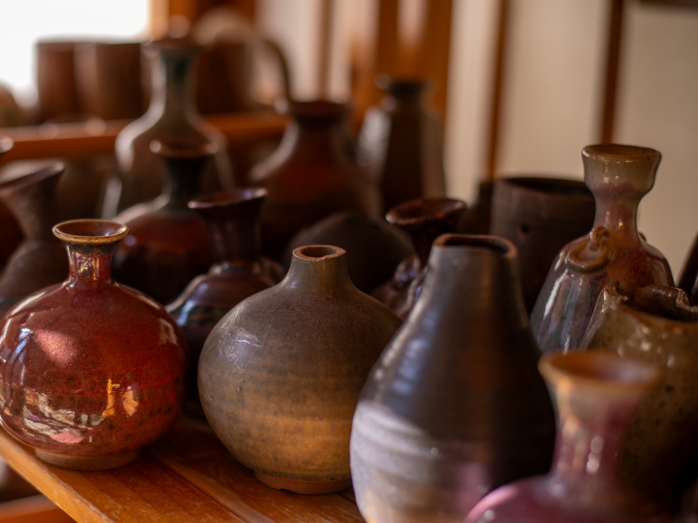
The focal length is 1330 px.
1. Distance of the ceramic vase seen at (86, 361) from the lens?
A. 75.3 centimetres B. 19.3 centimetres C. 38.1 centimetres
A.
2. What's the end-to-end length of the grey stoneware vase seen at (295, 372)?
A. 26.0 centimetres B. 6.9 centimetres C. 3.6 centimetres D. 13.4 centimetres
D.
